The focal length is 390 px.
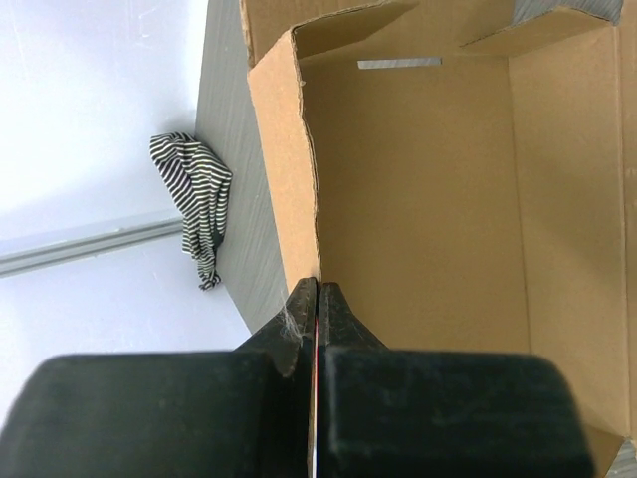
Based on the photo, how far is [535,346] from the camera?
286 mm

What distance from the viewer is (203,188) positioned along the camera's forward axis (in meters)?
0.669

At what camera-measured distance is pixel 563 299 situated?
0.260 meters

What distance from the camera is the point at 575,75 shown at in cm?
22.1

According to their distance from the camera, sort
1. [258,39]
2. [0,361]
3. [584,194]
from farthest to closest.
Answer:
[0,361] > [584,194] > [258,39]

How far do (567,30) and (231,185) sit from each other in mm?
516

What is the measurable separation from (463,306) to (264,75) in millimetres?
185

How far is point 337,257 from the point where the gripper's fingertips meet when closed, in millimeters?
50

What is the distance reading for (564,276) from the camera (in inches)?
10.08

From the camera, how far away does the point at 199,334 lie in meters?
0.769

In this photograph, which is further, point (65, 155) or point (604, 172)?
point (65, 155)

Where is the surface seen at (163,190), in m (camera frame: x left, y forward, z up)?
(0.327, 0.818, 0.105)

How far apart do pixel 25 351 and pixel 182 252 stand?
13.19 inches

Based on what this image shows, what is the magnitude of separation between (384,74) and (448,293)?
0.133 m

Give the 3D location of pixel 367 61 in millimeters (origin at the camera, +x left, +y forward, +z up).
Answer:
(-25, 196, 91)

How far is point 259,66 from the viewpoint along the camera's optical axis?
148 mm

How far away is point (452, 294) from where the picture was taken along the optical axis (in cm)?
24.2

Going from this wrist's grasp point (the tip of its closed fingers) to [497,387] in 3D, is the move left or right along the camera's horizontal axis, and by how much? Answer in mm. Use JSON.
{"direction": "right", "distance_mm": 17}

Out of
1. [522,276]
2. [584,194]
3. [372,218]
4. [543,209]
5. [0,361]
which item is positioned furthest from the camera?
[0,361]

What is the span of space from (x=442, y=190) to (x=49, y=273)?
793 mm

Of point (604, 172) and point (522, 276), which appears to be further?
point (522, 276)

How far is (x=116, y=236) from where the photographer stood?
0.827m

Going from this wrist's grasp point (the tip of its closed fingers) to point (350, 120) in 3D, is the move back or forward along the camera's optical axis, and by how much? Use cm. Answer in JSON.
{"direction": "forward", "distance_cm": 4.7}

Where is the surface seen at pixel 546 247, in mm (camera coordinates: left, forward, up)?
(-153, 260, -4)

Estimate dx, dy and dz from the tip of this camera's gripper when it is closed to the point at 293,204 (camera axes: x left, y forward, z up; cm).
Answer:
(0.8, -0.1, 3.1)

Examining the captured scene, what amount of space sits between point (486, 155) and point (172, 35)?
20.97 inches

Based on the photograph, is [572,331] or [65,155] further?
[65,155]
